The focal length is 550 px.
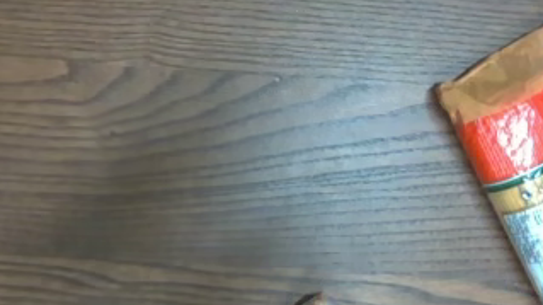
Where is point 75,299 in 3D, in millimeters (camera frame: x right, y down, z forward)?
(-124, 93, 341)

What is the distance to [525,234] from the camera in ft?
1.054

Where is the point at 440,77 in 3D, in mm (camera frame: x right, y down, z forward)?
(106, -47, 356)

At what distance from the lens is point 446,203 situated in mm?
351

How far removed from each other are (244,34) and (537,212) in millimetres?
204

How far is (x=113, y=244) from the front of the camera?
0.343 metres

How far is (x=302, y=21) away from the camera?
35.4 centimetres

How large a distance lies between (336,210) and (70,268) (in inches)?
6.75

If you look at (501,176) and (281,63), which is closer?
(501,176)

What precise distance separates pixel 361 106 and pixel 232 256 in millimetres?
125

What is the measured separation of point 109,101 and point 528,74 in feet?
0.840

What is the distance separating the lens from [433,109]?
1.161ft

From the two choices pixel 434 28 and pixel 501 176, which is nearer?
pixel 501 176

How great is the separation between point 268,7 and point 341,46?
0.052 metres

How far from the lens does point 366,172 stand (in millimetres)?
350

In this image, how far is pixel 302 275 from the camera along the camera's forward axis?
0.346 m

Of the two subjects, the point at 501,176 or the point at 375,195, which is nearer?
the point at 501,176

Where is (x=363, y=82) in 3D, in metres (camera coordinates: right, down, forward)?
(0.058, -0.043, 0.353)

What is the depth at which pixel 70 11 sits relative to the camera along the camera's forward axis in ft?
1.147

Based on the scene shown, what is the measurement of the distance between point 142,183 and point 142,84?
62 mm

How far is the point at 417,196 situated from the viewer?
0.351 meters
